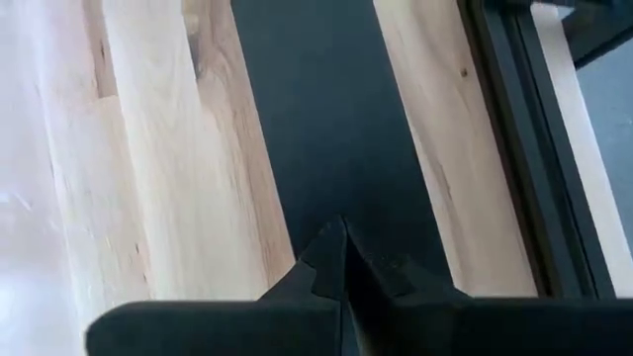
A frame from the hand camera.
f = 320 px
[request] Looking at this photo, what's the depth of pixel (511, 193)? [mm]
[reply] 143 millimeters.
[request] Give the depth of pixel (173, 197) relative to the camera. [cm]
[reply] Roughly 16.0 centimeters.
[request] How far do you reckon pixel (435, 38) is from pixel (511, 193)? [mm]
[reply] About 80 millimeters.
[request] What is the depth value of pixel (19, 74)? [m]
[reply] 0.171 meters.
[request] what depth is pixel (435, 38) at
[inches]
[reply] Roughly 5.9 inches from the viewpoint.
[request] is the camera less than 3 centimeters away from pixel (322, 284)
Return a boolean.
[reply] false
